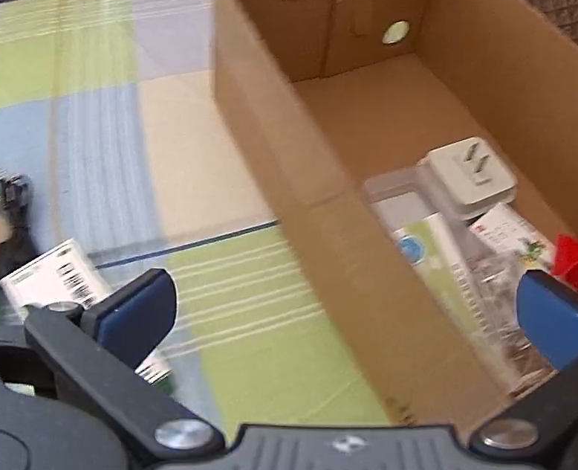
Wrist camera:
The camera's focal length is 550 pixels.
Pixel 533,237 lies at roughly 36.7 centimeters from the camera.
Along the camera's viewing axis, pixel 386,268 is 24.9 centimeters out.
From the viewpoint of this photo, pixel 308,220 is 32.6 centimeters away.
